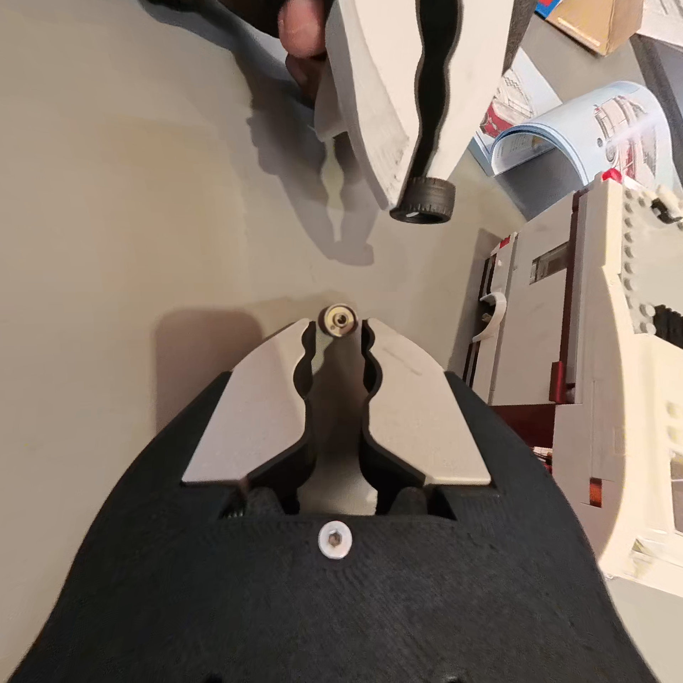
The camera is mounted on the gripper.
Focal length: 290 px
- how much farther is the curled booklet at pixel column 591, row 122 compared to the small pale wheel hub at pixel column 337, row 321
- ~51mm.
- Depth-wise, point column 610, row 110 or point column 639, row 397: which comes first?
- Point column 639, row 397.
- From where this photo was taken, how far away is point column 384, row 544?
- ~49mm.
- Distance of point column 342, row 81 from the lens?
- ~89mm.
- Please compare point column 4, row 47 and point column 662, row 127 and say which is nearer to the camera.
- Point column 4, row 47.
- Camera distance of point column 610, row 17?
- ~324mm.
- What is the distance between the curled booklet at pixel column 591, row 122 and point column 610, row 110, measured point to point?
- ~28mm.
